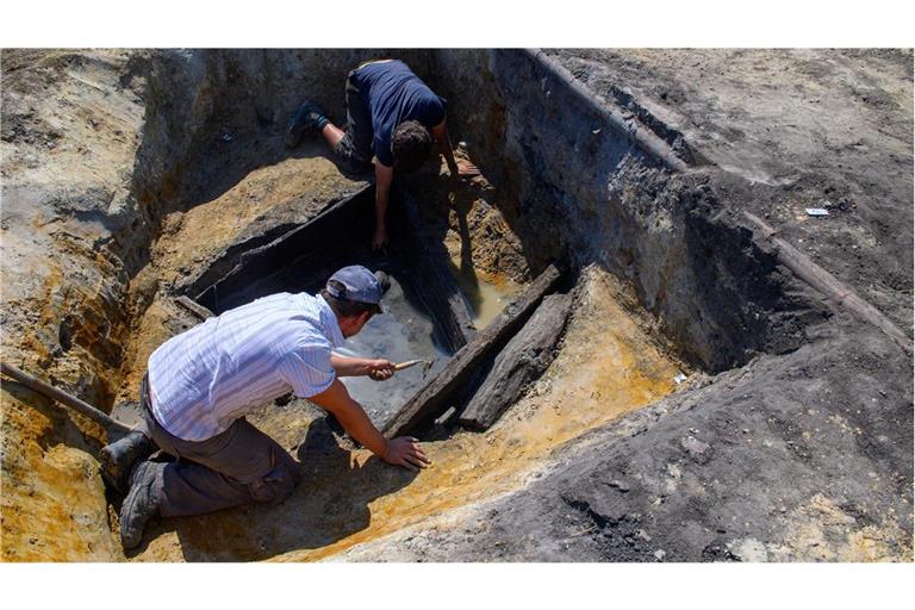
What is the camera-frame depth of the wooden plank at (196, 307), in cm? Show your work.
Opposite edges: (177, 296), (209, 318)
Actual span parallel to the image plane ≈ 31.0 cm
Span in the image = √((209 - 177)² + (318 - 296)²) = 39 px
Focal length ≈ 710 px
Depth = focal length · actual span / span in the image = 710 · 31.0 / 39 = 564.4 cm
